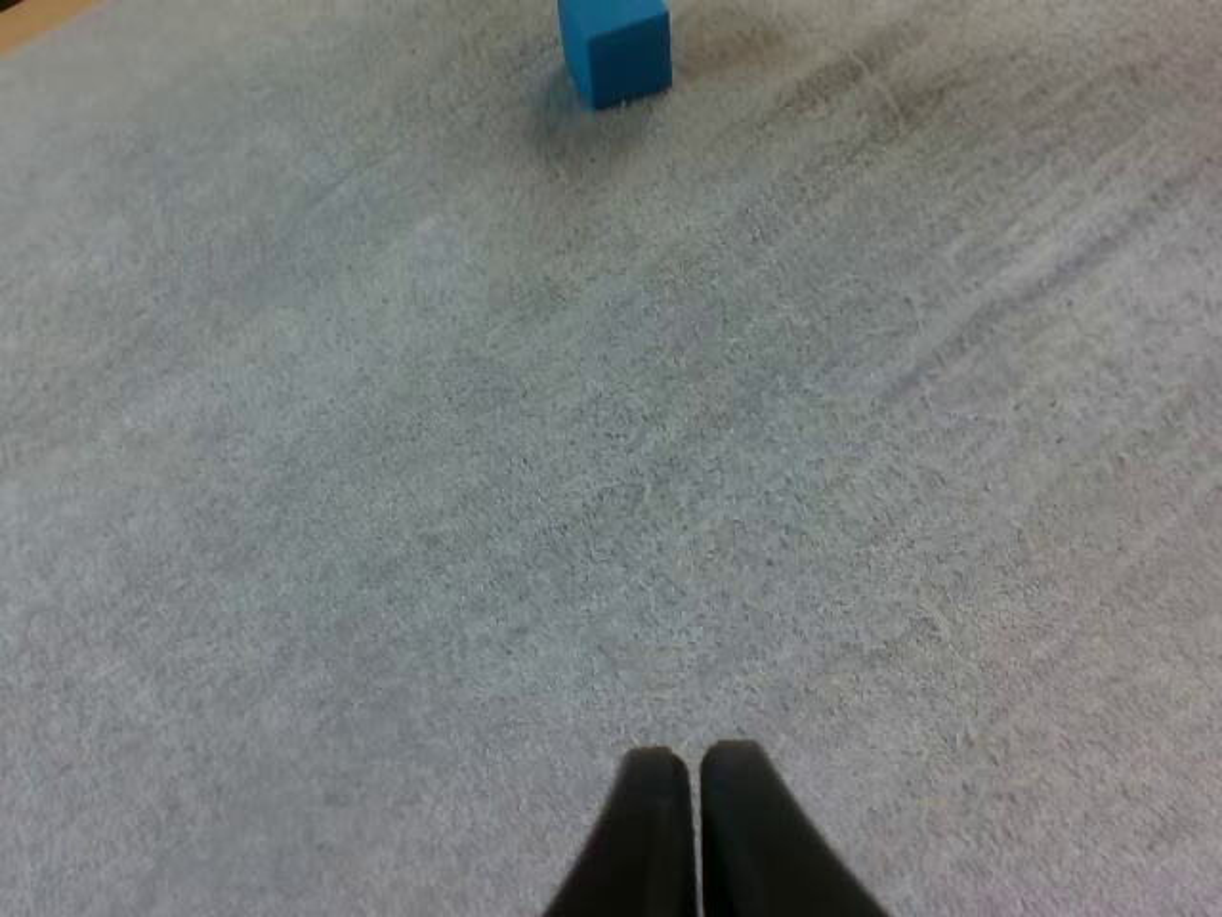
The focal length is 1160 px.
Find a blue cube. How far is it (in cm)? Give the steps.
Location: (615, 50)
Edge pixels: (563, 56), (670, 51)
Size in the image = sqrt((670 - 563)**2 + (56 - 51)**2) = 107 px
Physical size ~ 4.9 cm
Depth = focal length * physical size / size in the image = 1160 * 4.9 / 107 = 53.1 cm
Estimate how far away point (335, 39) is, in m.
0.57
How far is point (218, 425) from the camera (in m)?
0.45
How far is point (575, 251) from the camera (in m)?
0.48
